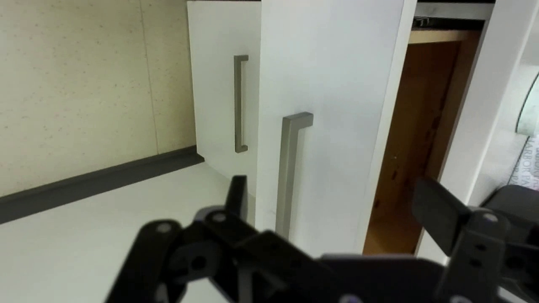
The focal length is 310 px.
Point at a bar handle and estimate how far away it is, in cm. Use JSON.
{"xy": [242, 58], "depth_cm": 73.0}
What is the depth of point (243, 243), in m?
0.09
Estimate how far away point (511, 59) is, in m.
0.33
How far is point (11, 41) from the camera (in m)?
0.65
